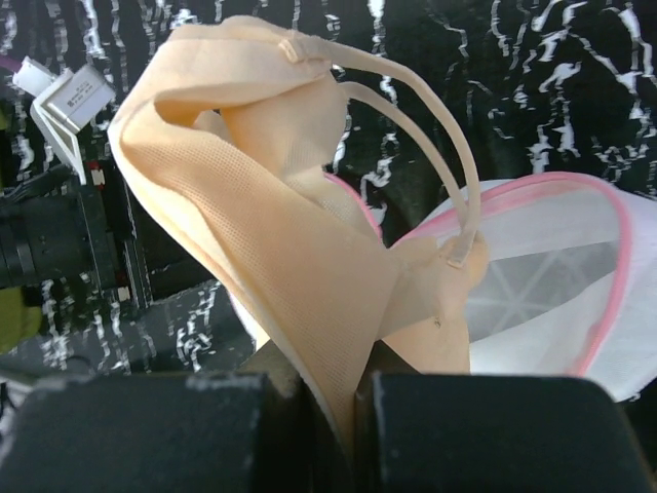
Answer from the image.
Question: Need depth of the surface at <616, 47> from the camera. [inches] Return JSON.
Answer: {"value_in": 9}

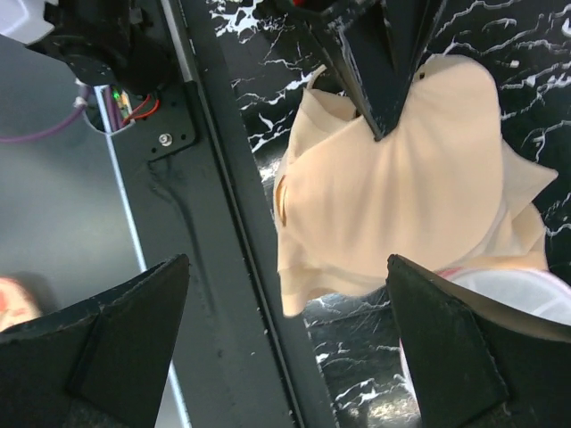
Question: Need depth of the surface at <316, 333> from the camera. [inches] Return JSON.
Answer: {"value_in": 14}

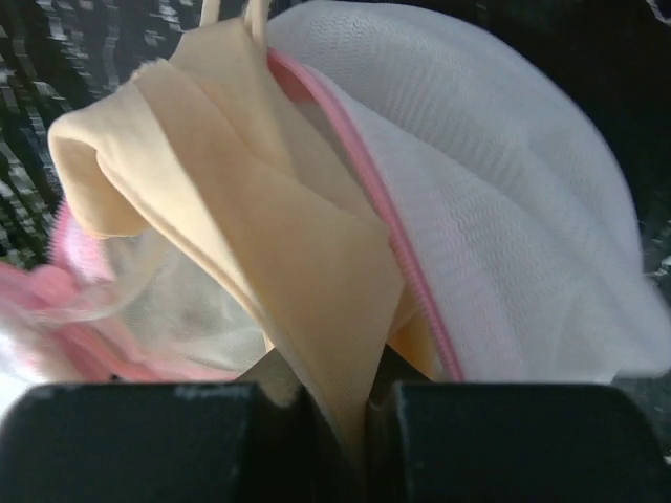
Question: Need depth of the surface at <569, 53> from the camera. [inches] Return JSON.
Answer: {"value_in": 5}

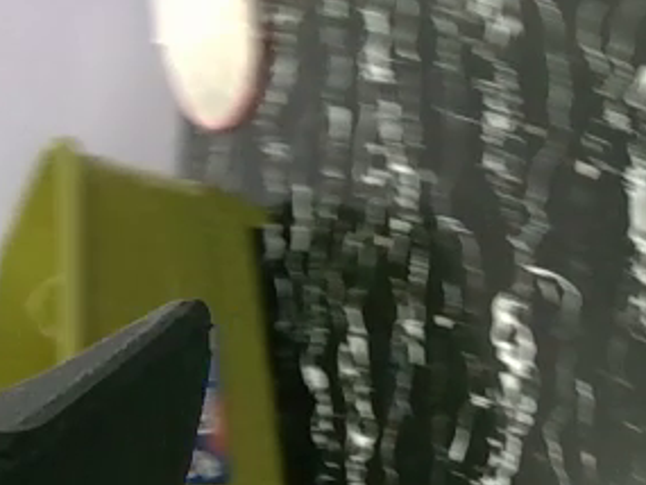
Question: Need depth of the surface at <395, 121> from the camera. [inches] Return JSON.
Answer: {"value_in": 23}

